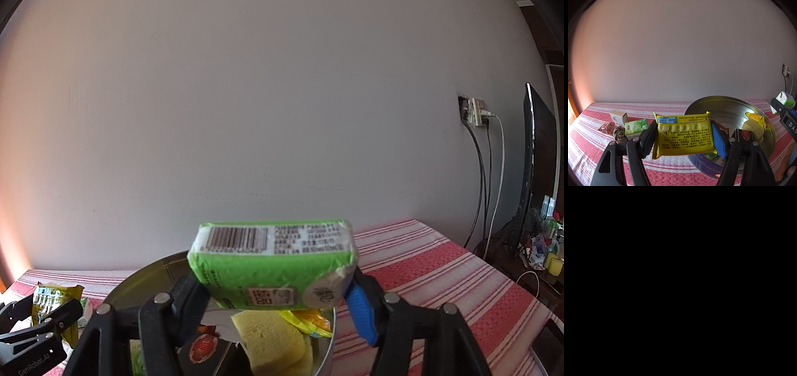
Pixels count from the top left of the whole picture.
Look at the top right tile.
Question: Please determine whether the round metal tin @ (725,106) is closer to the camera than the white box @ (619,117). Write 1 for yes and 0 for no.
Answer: 0

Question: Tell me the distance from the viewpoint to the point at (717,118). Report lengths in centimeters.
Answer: 28.3 cm

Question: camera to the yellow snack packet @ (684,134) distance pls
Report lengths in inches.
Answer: 3.5 in

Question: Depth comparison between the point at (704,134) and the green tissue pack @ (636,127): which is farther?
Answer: The green tissue pack @ (636,127)

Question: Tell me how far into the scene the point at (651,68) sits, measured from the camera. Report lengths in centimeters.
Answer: 32.0 cm

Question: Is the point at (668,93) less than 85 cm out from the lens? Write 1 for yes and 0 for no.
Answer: 1

